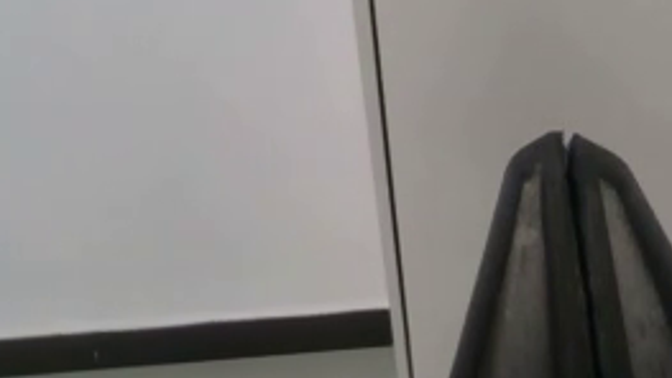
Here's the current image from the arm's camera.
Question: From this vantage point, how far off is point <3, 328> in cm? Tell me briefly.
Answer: 100.3 cm.

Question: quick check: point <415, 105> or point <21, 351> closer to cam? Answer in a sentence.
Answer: Point <415, 105> is in front.

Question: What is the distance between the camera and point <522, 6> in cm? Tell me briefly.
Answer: 41.5 cm from the camera.

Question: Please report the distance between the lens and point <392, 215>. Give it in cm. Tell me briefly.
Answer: Estimated at 50.5 cm.

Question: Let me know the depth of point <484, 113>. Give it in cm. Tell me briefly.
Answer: About 45.9 cm.

